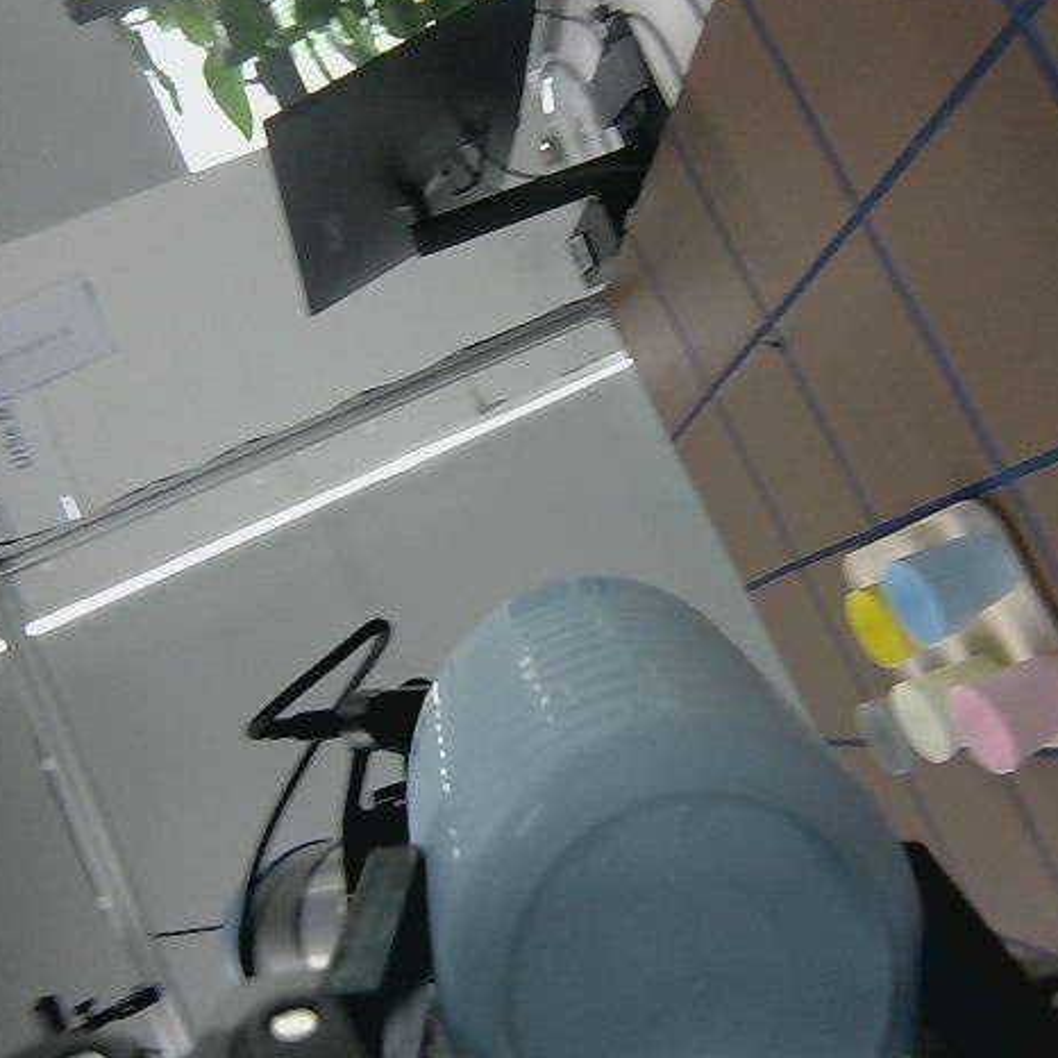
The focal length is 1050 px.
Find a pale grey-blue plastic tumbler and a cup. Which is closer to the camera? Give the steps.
Pale grey-blue plastic tumbler: at (668, 882), depth ≈ 13.3 cm
Cup: at (941, 586), depth ≈ 82.7 cm
Depths: 13.3 < 82.7
Closer: pale grey-blue plastic tumbler
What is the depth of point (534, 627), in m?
0.179
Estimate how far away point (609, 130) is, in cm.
137.3
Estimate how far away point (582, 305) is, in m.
1.568
